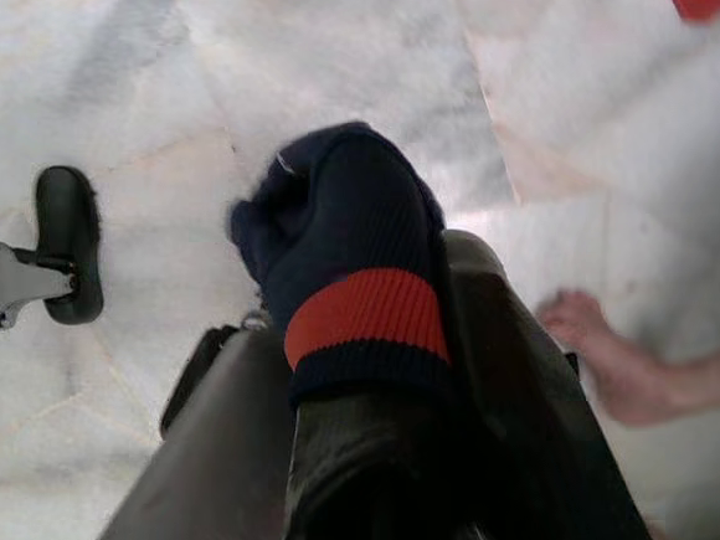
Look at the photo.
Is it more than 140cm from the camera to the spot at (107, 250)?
no
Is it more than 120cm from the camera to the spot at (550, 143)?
no
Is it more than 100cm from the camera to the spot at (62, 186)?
no
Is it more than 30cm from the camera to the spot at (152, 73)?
yes
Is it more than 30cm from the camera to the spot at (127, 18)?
yes
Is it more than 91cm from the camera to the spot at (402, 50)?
no
